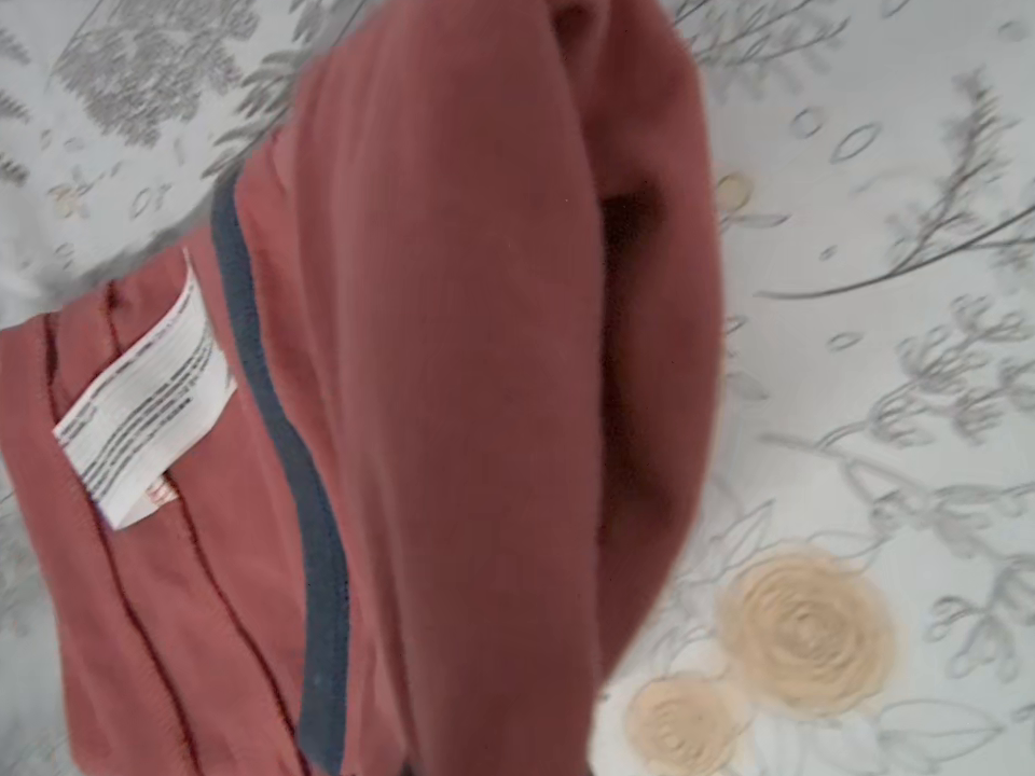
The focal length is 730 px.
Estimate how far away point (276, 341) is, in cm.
16.9
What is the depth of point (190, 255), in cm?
20.1
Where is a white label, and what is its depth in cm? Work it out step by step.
Pixel: (147, 410)
Endpoints: (112, 364), (201, 438)
Size in the image = √((201 - 112)² + (438 - 364)²) = 116 px
Real size ≈ 3.3 cm
Depth = focal length · real size / size in the image = 730 · 3.3 / 116 = 20.8 cm
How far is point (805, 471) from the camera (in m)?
0.176
